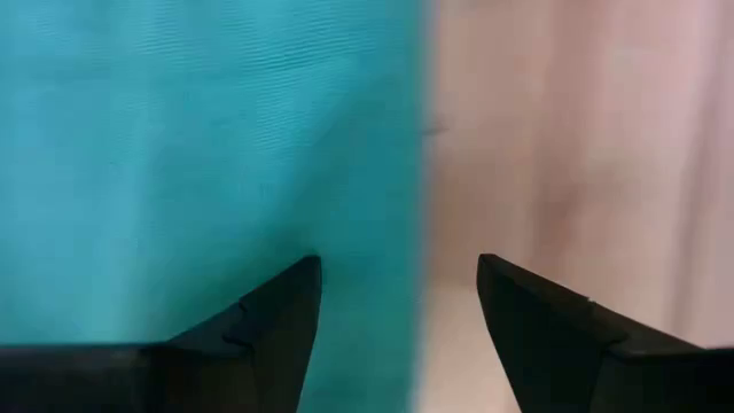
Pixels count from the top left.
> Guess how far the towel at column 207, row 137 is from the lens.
About 0.120 m.
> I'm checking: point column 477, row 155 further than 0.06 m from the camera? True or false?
True.
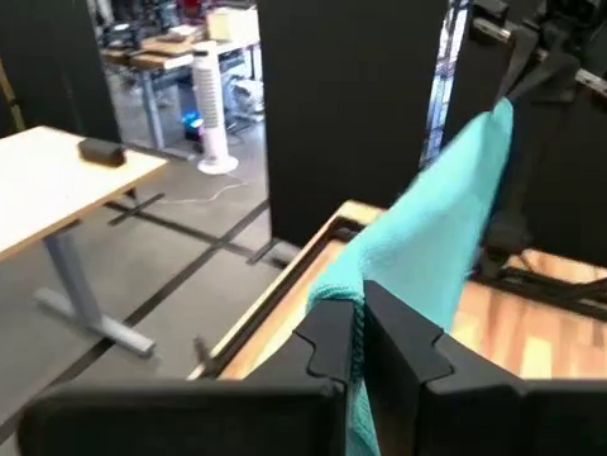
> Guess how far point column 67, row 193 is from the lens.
About 1.391 m.
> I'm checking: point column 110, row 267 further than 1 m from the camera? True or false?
True.
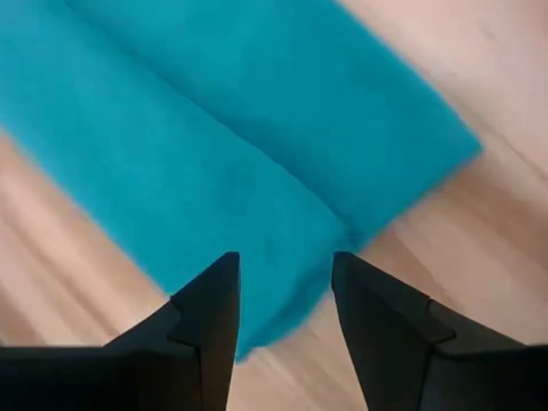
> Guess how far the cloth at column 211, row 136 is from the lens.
About 0.203 m.
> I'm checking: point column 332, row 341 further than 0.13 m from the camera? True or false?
True.
